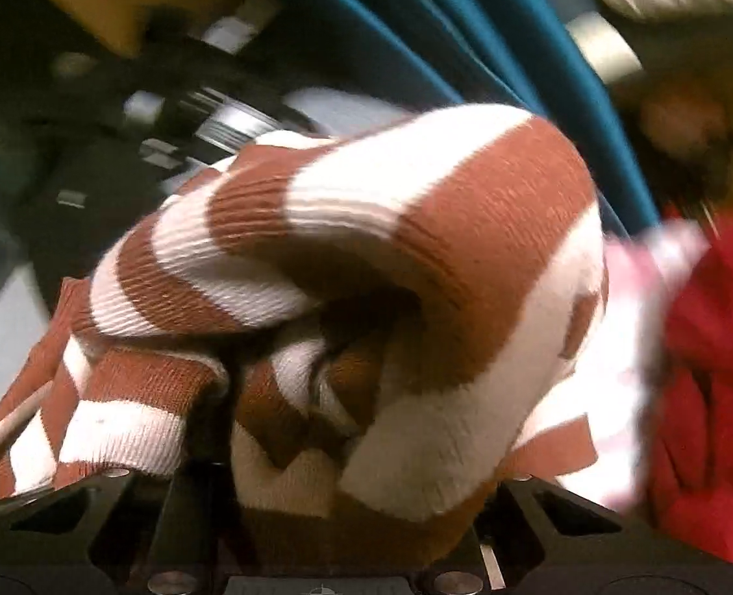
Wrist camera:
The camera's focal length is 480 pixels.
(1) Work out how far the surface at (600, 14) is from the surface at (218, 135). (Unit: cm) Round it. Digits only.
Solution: 42
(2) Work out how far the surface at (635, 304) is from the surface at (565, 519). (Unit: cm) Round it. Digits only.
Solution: 32
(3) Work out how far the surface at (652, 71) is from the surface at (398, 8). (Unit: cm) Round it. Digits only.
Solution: 24
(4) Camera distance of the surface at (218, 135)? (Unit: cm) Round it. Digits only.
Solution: 36
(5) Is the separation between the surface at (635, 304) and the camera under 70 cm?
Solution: Yes.
